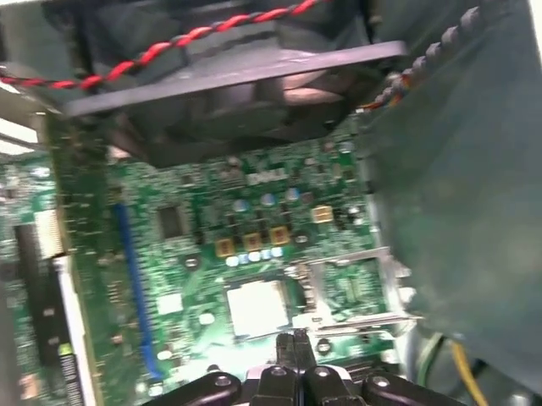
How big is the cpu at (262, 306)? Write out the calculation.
Real size ≈ 3.6 cm
Edge pixels: (231, 314), (284, 302)
Apparent size = √((284 - 231)² + (314 - 302)²) = 54 px
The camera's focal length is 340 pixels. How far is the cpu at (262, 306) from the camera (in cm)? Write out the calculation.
Depth = focal length × real size / apparent size = 340 × 3.6 / 54 = 22.7 cm
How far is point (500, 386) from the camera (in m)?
0.246
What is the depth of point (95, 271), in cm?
16.6
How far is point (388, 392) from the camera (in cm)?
10.2
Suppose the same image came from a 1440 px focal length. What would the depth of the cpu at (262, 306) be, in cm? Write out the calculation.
Depth = focal length × real size / apparent size = 1440 × 3.6 / 54 = 96.0 cm
